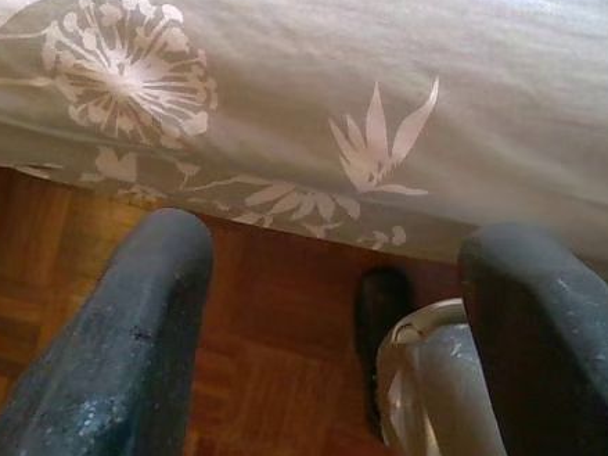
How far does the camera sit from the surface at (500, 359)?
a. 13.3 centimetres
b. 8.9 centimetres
b
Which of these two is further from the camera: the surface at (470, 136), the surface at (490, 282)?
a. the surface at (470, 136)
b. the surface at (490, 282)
a
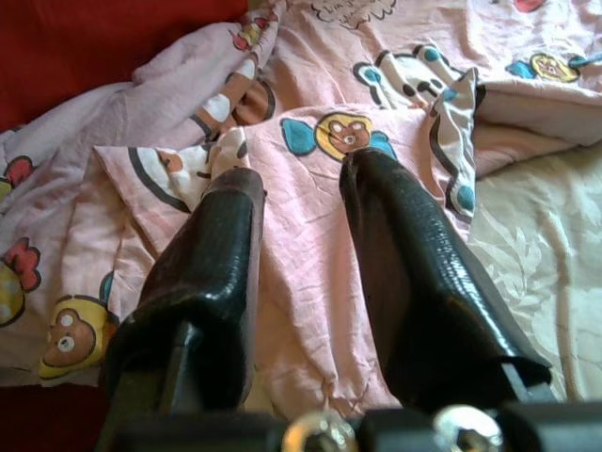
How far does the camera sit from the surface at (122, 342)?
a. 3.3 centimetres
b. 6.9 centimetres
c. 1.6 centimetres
b
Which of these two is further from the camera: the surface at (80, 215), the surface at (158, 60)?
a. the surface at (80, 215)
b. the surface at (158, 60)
b
